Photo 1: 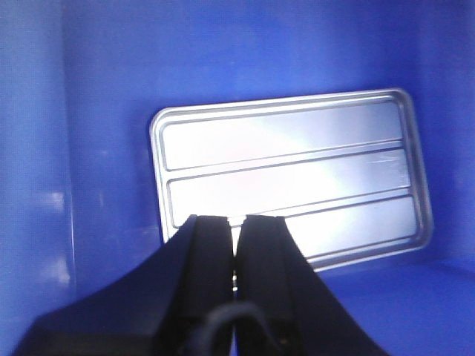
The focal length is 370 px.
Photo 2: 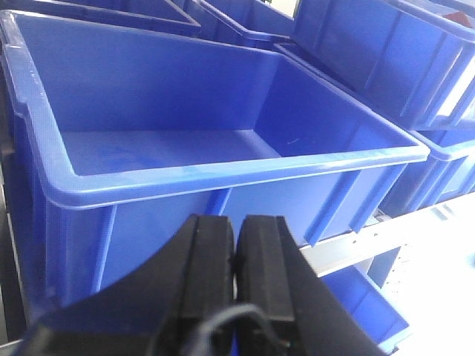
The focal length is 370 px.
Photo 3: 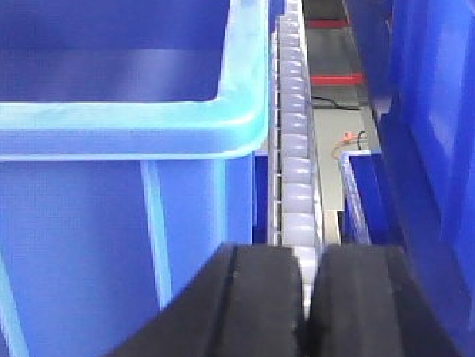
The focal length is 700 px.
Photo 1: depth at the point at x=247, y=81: 297 mm
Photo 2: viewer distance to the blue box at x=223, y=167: 311 mm
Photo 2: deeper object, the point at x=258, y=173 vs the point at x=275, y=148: the point at x=275, y=148
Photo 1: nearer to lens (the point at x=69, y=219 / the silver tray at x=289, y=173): the point at x=69, y=219
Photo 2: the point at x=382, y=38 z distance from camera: 650 mm
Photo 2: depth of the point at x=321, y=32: 783 mm
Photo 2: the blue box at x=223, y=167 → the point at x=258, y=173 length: 34 mm
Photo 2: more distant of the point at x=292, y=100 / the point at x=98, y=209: the point at x=292, y=100
